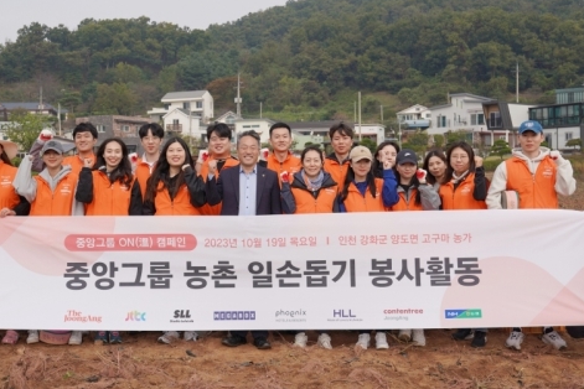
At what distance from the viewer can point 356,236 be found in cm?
574

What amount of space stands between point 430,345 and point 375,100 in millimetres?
74486

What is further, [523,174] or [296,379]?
[523,174]

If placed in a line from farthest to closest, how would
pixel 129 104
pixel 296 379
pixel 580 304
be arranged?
pixel 129 104
pixel 580 304
pixel 296 379

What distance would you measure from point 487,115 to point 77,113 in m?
48.1

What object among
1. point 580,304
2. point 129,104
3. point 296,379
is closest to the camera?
point 296,379

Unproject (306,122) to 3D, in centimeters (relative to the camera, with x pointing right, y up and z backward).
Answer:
(146, 719, -6315)

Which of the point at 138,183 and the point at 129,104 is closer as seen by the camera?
the point at 138,183

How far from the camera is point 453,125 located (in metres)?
63.3

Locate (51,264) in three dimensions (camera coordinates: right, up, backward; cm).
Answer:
(-224, -65, -584)

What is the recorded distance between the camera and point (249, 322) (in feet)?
18.5

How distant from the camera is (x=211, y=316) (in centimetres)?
567

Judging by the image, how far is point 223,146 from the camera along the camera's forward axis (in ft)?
21.5

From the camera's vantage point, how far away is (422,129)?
6469cm

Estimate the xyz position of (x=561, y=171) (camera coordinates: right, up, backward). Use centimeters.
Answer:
(242, 21, -583)

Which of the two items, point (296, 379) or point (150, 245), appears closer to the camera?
point (296, 379)

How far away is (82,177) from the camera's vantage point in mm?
5840

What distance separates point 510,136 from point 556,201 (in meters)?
53.1

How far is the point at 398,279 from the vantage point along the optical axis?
5.72 meters

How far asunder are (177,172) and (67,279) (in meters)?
1.42

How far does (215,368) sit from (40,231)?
2.21 m

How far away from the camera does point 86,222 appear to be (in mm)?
5825

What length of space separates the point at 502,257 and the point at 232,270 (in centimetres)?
242
